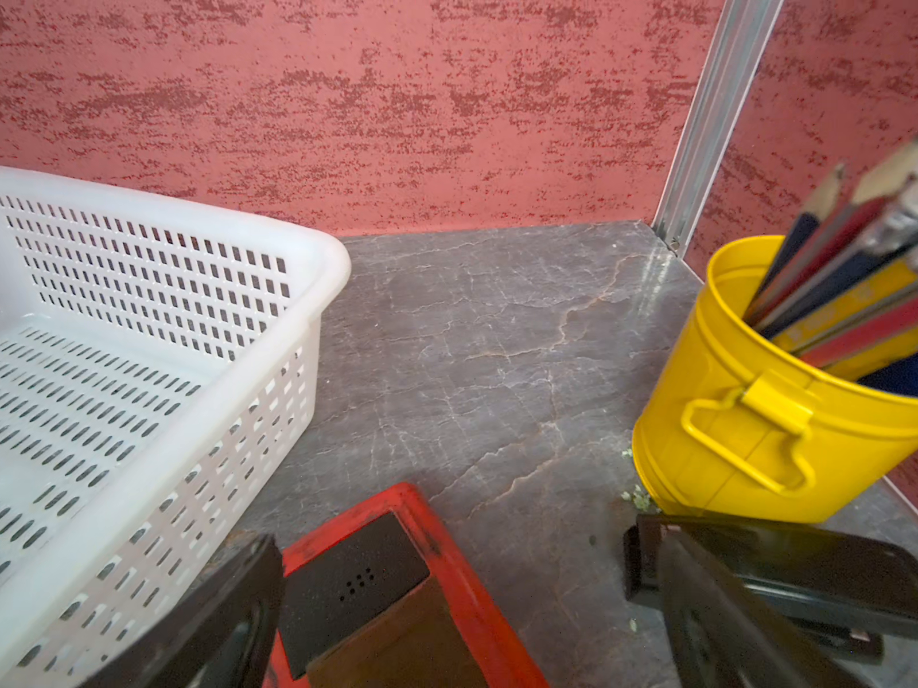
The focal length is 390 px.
Input: If this camera image were flipped horizontally twice, which side of the black stapler at pixel 814,572 would the red multimeter at pixel 444,559 be on: left or right?
A. right
B. left
Output: B
Input: Turn this picture upside down. Is the black stapler at pixel 814,572 then on the left or right of the red multimeter at pixel 444,559?
A. right
B. left
Output: B
Input: In a vertically flipped version of this photo, is the basket at pixel 302,333 on the left or right?
A. left
B. right
Output: A
